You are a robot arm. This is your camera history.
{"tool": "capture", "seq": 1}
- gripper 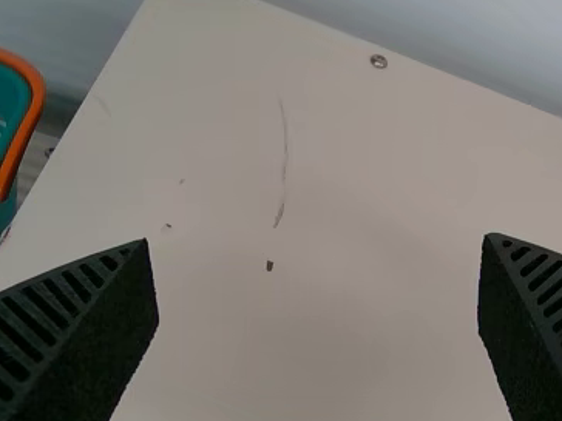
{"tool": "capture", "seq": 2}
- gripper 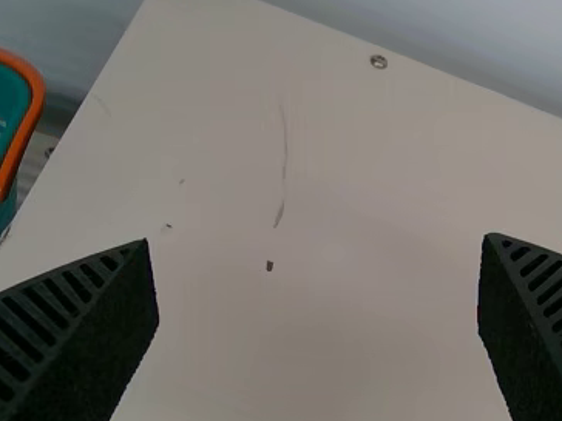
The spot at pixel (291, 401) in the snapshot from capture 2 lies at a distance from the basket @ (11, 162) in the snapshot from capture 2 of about 20.8 cm.
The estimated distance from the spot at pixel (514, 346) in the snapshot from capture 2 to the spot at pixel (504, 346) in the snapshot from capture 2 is 0.7 cm.
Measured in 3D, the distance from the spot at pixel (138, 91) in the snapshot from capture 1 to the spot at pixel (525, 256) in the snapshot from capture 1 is 31.3 cm.
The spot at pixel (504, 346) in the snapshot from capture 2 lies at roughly 11.5 cm from the camera.
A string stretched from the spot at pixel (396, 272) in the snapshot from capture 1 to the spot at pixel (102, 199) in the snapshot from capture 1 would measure 16.9 cm.
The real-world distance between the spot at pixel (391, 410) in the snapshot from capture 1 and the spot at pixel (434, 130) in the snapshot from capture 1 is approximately 21.6 cm.
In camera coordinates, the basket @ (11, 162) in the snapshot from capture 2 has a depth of 36.2 cm.
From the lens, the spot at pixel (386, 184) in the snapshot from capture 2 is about 39.2 cm away.
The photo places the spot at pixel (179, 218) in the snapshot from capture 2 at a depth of 33.9 cm.
